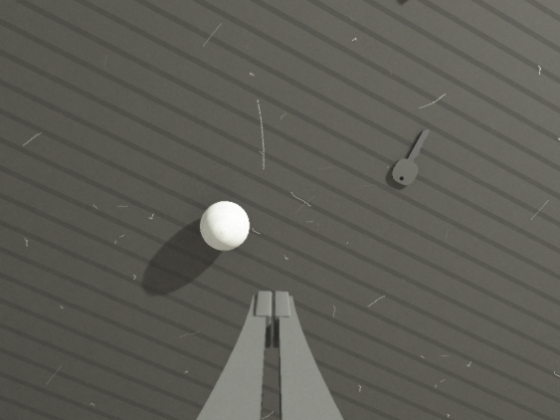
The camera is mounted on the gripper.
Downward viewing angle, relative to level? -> around 79 degrees
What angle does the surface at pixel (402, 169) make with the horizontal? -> around 0 degrees
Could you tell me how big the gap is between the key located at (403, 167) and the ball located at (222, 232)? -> around 14.0 centimeters
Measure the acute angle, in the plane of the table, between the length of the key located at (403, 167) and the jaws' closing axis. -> around 64 degrees
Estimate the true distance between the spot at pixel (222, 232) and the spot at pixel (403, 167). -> around 17.7 centimeters
